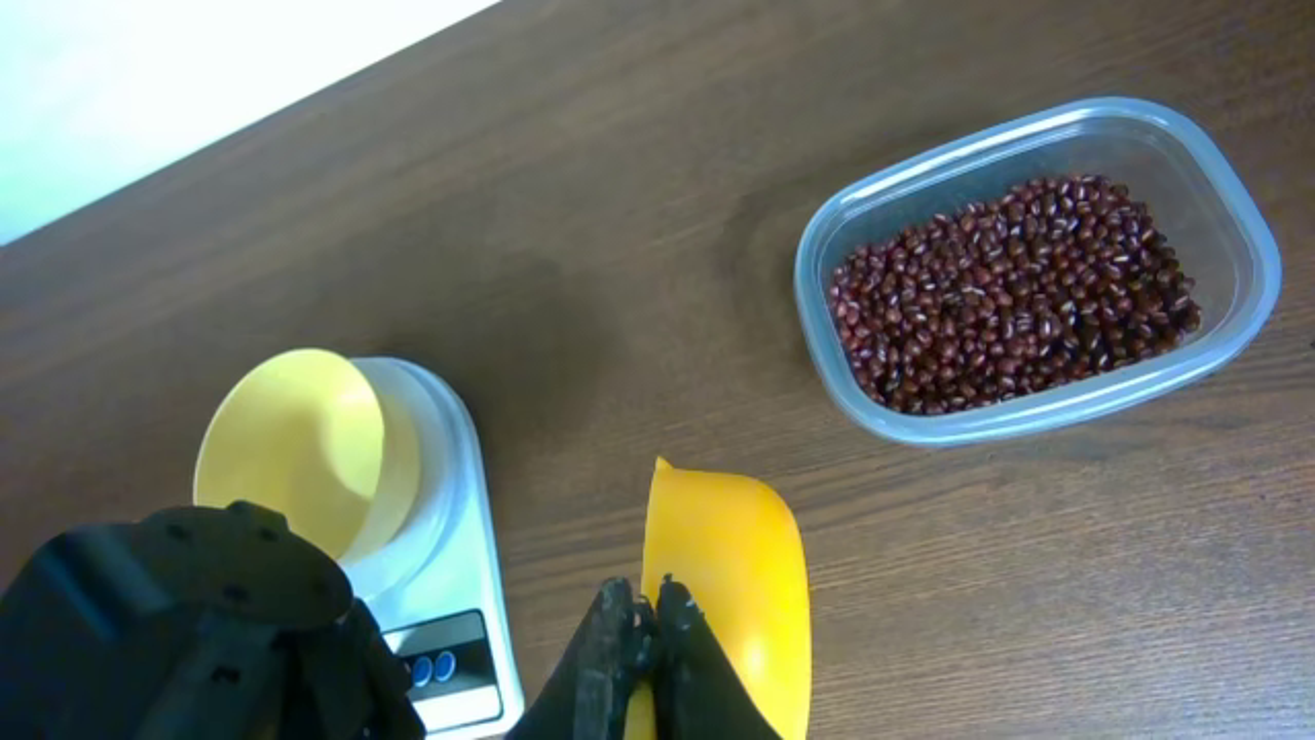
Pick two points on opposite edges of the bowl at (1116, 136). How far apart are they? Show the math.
Physical size ~ 12.3 cm
Opposite edges: (986, 130), (1083, 420)
Size in pixels = sqrt((1083 - 986)**2 + (420 - 130)**2) = 306 px
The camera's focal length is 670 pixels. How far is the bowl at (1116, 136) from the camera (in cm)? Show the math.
Depth = focal length * physical size / size in pixels = 670 * 12.3 / 306 = 26.9 cm
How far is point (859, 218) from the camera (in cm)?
29.5
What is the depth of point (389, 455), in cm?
31.9
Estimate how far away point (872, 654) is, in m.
0.30
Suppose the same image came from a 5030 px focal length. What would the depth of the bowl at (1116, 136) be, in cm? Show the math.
Depth = focal length * physical size / size in pixels = 5030 * 12.3 / 306 = 202.2 cm
